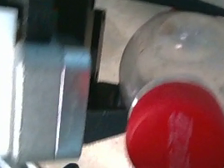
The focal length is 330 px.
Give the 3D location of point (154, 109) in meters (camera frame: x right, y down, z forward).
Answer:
(0.011, 0.007, 0.087)

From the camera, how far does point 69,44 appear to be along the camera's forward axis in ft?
0.374

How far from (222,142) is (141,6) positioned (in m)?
0.284

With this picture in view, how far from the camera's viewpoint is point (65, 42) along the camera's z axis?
0.114m

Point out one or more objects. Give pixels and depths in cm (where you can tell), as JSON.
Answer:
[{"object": "clear bottle", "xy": [183, 51]}, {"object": "red cap", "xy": [177, 135], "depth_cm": 8.6}]

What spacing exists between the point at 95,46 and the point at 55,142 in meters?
0.100

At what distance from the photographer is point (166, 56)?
13.9cm

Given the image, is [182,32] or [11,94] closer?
[11,94]

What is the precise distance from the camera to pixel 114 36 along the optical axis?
0.360 m

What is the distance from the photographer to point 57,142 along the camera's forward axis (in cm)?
11.4

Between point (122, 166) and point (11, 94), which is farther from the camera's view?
point (122, 166)

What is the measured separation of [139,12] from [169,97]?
0.277 metres

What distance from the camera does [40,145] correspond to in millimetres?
113

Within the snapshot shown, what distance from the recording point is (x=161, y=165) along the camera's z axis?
3.54 inches

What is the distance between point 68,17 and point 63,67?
2.36 inches

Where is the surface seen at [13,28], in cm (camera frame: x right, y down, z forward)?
(-3.1, -1.8, 10.9)

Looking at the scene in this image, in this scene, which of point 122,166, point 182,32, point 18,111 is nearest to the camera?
point 18,111

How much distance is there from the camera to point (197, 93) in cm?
8.7
